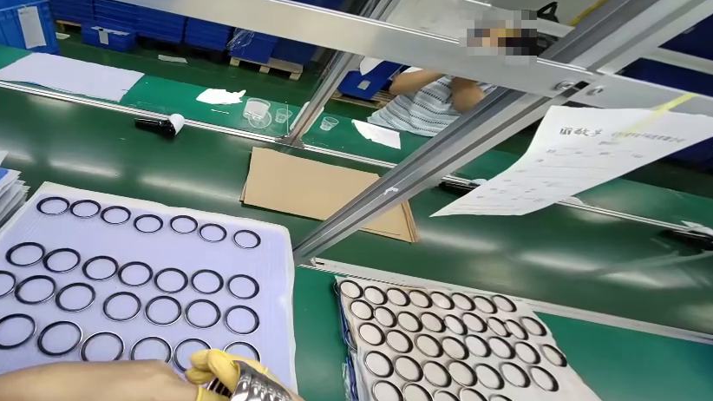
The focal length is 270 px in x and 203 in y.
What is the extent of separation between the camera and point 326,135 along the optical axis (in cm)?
129.2

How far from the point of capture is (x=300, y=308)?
60.2cm

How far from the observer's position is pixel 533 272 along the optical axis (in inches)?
67.66

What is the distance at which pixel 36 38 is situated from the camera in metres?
0.933

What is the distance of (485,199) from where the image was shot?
0.445 m

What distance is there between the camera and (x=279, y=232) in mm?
562

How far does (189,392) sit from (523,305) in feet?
3.316

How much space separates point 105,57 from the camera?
2.370m

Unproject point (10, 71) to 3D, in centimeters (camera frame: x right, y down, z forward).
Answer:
(-115.4, -67.9, 61.2)

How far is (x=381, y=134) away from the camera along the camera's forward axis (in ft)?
5.048

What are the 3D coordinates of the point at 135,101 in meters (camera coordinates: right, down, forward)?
(-0.756, -0.531, 0.856)

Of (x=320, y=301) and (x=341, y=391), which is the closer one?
(x=341, y=391)

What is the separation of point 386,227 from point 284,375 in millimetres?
698

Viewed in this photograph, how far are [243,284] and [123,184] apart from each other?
2.643 feet

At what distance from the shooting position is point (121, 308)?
11.09 inches

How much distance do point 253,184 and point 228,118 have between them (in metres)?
0.463

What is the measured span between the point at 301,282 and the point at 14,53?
2.074 metres

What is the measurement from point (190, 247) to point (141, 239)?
0.298 feet

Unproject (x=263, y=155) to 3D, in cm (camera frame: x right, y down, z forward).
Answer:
(-28.2, -21.3, 95.6)
